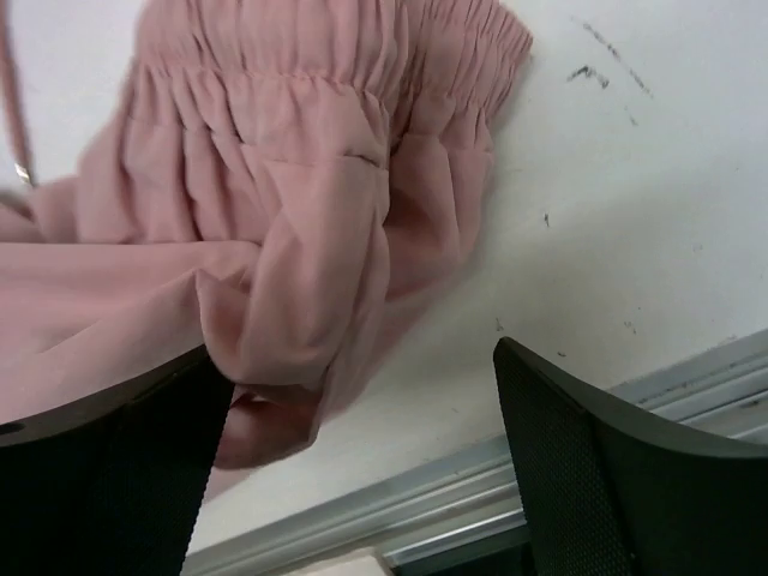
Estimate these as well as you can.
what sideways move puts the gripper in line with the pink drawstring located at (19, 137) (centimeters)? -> Left 15.3 centimeters
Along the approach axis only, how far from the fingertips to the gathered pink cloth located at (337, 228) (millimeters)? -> 17 millimeters
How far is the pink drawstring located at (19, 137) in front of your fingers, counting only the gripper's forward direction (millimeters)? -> 99 millimeters
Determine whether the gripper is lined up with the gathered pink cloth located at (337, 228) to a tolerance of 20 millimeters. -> No
